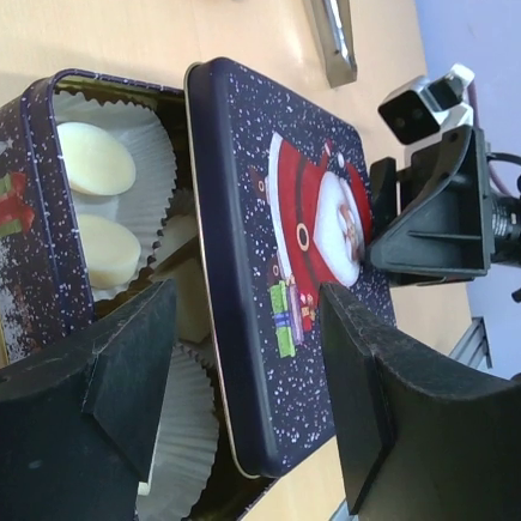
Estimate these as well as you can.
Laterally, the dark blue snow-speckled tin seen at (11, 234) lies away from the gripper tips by 0.075 metres left.
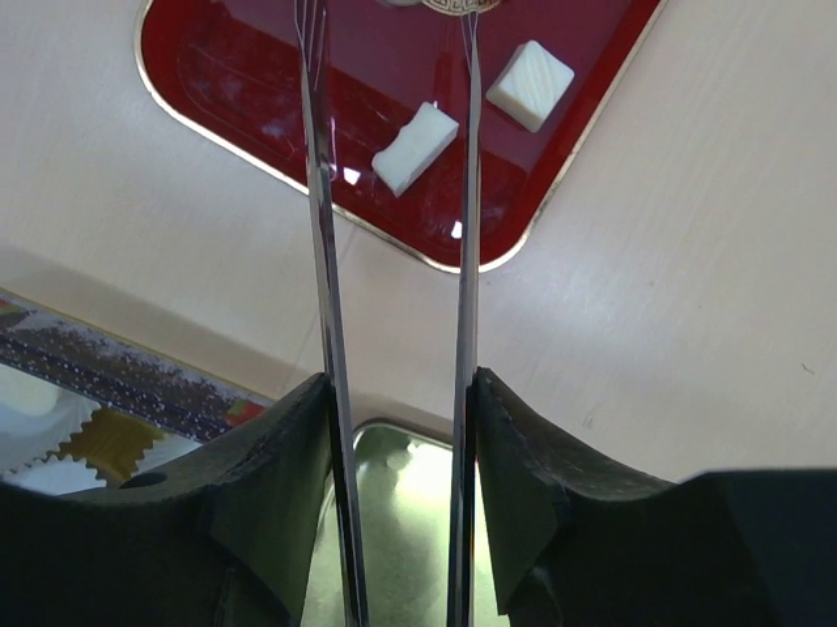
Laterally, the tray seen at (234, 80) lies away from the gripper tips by 0.070 metres left.
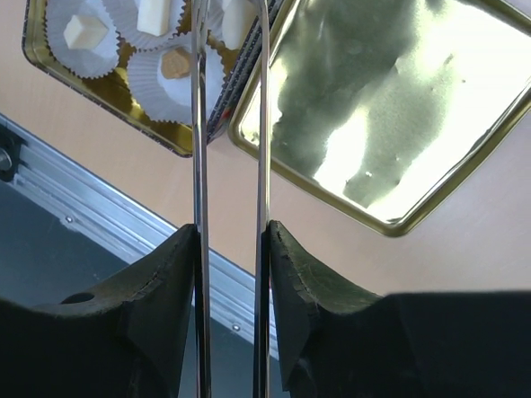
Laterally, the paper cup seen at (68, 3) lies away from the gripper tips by 0.134 metres left.
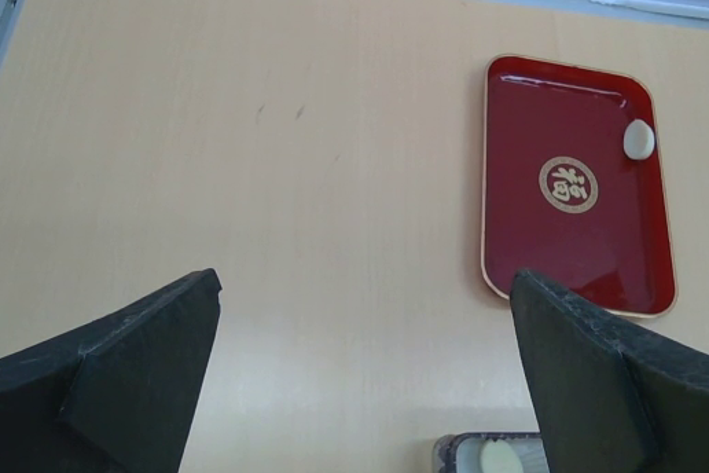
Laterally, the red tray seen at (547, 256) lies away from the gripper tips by 0.142 metres right.
